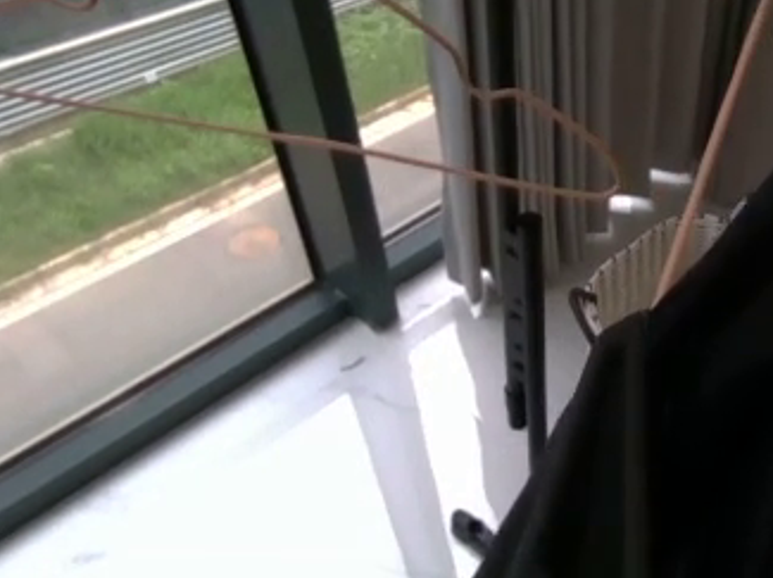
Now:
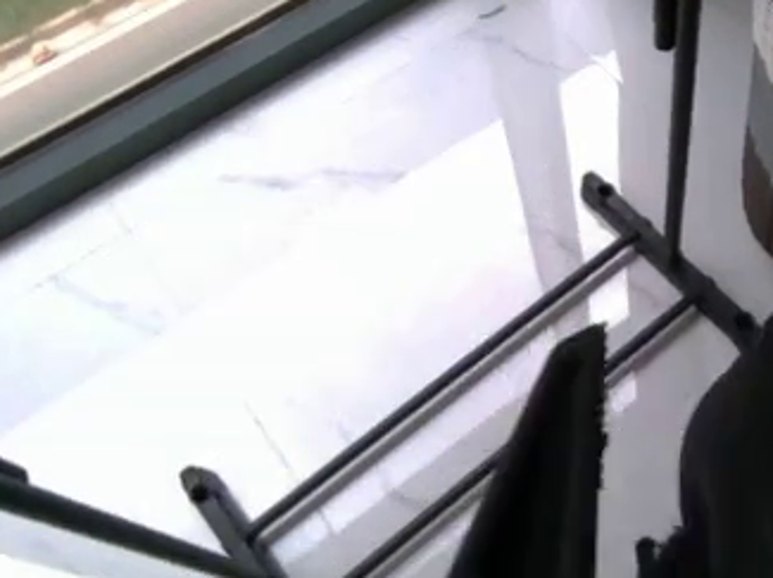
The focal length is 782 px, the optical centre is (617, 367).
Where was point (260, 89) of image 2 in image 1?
[121, 459]
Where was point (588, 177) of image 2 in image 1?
[458, 514]
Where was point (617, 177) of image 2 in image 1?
[484, 508]
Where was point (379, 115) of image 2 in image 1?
[246, 473]
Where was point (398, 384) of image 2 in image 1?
out of view
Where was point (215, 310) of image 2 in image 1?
out of view
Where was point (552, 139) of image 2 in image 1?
[420, 478]
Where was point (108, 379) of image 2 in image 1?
out of view
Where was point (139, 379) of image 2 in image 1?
out of view
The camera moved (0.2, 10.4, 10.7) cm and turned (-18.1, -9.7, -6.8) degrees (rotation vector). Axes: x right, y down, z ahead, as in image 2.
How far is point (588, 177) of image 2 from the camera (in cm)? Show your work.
In image 1: (458, 514)
Lens distortion: small
Corrected for the turn = (458, 514) rotated by (18.1, 9.7, 6.8) degrees = (593, 253)
Disparity in y = 253 - 177 = 76 px
Pixels from centre = 253 - 367 = -114 px
Depth = (focal length * move down - pixels from centre * move ahead) / disparity = (782 * 10.4 - (-114) * 10.7) / 76 = (8132.8 - (-1219.8)) / 76 = 9352.6 / 76 = 123.1 cm
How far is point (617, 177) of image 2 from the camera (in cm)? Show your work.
In image 1: (484, 508)
Lens distortion: small
Corrected for the turn = (484, 508) rotated by (18.1, 9.7, 6.8) degrees = (618, 250)
Disparity in y = 250 - 177 = 73 px
Pixels from centre = 250 - 367 = -117 px
Depth = (focal length * move down - pixels from centre * move ahead) / disparity = (782 * 10.4 - (-117) * 10.7) / 73 = (8132.8 - (-1251.9)) / 73 = 9384.7 / 73 = 128.6 cm
